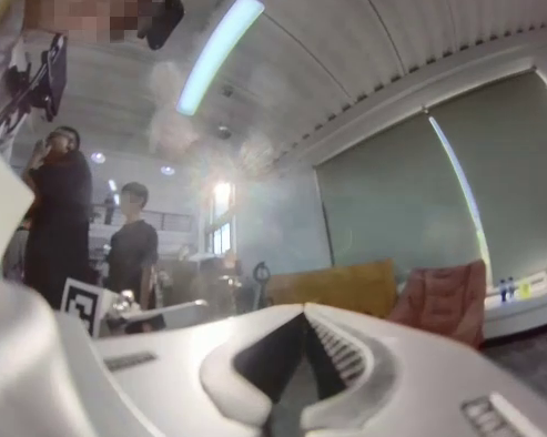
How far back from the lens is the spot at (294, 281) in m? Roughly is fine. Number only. 2.2
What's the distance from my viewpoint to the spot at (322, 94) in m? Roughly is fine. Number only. 1.6
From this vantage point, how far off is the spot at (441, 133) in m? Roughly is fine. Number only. 1.1
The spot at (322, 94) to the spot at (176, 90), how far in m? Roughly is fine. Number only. 1.6
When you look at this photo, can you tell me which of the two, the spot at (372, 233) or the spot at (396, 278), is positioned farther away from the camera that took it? spot at (372, 233)
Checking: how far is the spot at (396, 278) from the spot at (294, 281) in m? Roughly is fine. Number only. 1.3
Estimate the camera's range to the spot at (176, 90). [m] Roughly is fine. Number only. 1.5
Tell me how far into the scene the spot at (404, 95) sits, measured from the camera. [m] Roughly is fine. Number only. 1.3
